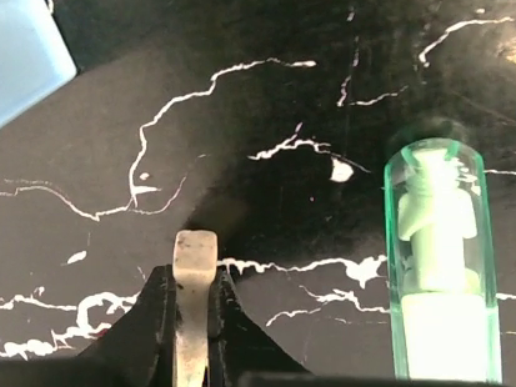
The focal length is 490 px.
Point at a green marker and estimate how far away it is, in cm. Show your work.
Pixel: (442, 279)
Opposite edges: (389, 264), (492, 258)
Span in the image = √((492 − 389)² + (264 − 258)²) = 103 px
Real span ≈ 2.3 cm
Distance from the camera = focal length × real span ÷ span in the image = 490 × 2.3 ÷ 103 = 10.9 cm
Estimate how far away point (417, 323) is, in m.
0.123
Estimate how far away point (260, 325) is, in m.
0.100
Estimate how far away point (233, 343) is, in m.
0.091
